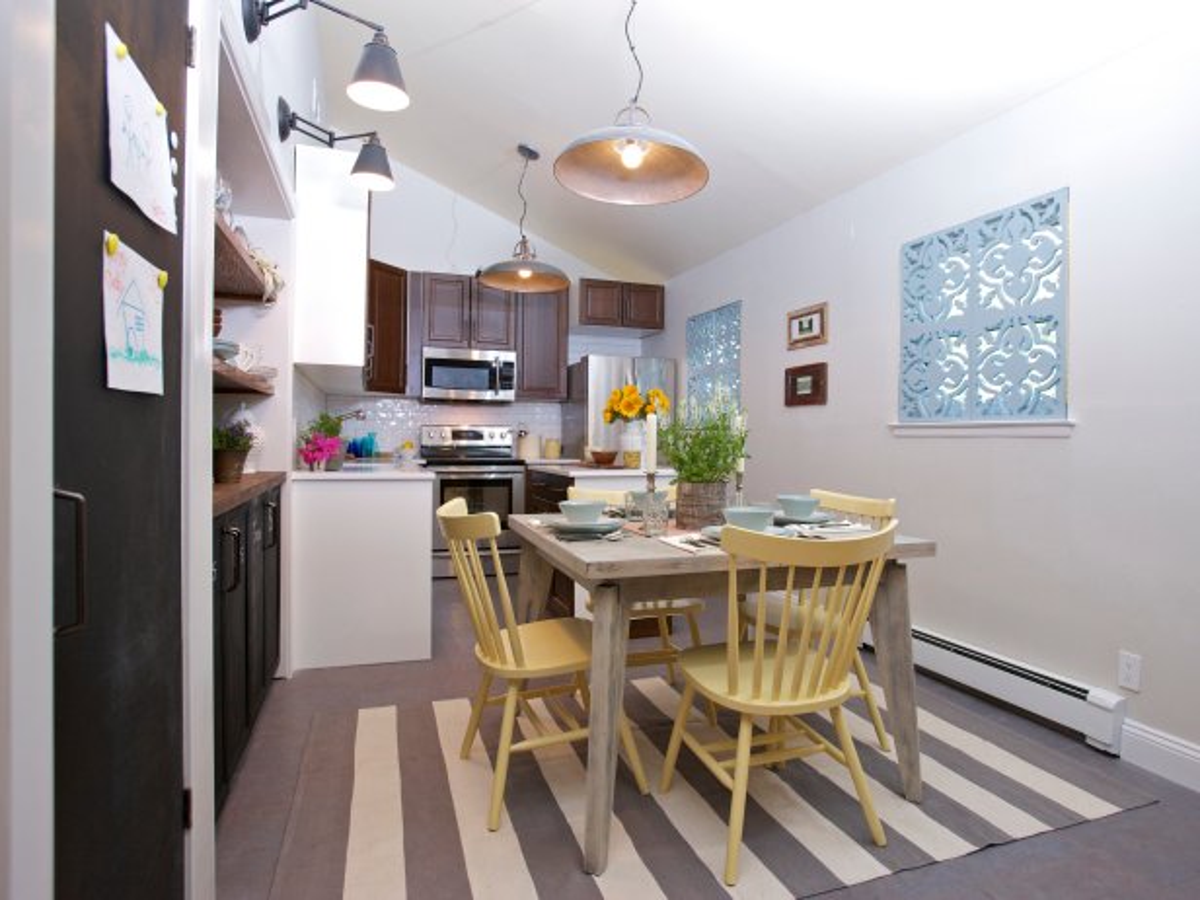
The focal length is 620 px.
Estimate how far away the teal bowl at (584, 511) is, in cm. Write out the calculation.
Opposite edges: (559, 510), (604, 510)
Physical size ≈ 13.3 cm
Apparent size = 604 - 559 = 45 px
Distance = focal length · physical size / apparent size = 620 · 13.3 / 45 = 183.2 cm
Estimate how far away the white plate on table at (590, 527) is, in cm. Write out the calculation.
Opposite edges: (545, 525), (625, 522)
Physical size ≈ 22.9 cm
Apparent size = √((625 - 545)² + (525 - 522)²) = 80 px
Distance = focal length · physical size / apparent size = 620 · 22.9 / 80 = 177.5 cm
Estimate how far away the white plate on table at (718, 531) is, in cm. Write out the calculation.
Opposite edges: (701, 539), (795, 533)
Physical size ≈ 27.3 cm
Apparent size = √((795 - 701)² + (539 - 533)²) = 94 px
Distance = focal length · physical size / apparent size = 620 · 27.3 / 94 = 180.1 cm
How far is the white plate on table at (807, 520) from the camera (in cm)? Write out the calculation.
Opposite edges: (774, 519), (831, 518)
Physical size ≈ 18.1 cm
Apparent size = √((831 - 774)² + (519 - 518)²) = 57 px
Distance = focal length · physical size / apparent size = 620 · 18.1 / 57 = 196.9 cm
